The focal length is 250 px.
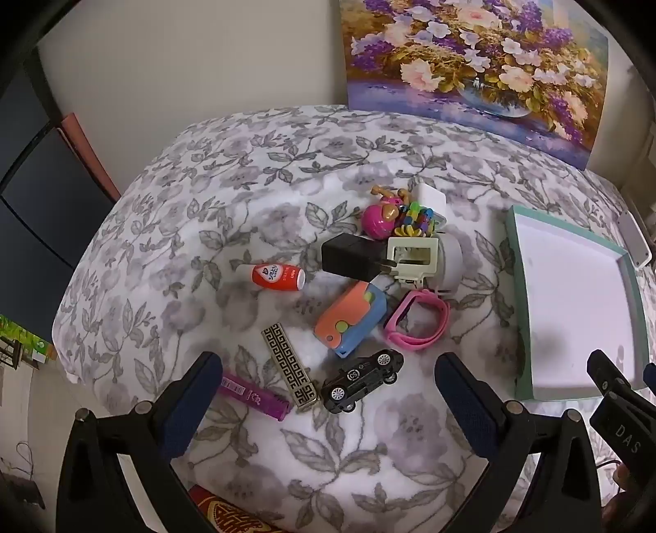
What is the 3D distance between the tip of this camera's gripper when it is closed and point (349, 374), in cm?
6.5

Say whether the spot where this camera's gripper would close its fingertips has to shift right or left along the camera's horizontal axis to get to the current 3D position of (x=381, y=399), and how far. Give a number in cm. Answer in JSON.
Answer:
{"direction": "right", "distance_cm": 4.7}

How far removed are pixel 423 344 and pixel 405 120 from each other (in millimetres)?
429

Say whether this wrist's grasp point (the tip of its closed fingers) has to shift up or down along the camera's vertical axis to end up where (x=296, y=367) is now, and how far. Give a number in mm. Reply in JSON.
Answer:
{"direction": "down", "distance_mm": 38}

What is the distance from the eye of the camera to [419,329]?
221mm

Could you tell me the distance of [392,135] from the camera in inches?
14.89

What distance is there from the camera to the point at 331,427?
0.189m

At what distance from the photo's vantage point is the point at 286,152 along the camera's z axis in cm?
38.6

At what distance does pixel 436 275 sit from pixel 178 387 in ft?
0.698

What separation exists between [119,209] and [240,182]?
1.127 feet

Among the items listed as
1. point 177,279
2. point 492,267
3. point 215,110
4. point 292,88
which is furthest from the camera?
point 215,110

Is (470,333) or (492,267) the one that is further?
(492,267)

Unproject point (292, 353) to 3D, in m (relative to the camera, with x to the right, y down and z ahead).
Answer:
(-0.030, 0.062, 0.211)

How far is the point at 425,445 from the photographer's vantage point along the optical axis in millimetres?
169

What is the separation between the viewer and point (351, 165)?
346mm

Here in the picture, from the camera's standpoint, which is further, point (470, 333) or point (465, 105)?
point (465, 105)

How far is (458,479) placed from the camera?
0.146m

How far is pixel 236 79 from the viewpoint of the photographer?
46.8 cm

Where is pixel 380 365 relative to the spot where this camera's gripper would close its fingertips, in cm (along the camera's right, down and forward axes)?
(4.1, 2.9, 5.1)

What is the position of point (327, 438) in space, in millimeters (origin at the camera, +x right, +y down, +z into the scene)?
(1, 132, 184)

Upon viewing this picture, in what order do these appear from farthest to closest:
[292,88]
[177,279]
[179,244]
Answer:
1. [292,88]
2. [179,244]
3. [177,279]

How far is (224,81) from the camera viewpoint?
0.476m

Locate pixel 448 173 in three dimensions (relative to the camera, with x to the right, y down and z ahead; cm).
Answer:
(18.0, -16.0, 31.6)

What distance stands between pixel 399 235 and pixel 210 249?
230 mm

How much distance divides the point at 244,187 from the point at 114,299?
0.897 feet

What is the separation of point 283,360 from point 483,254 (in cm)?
24.2
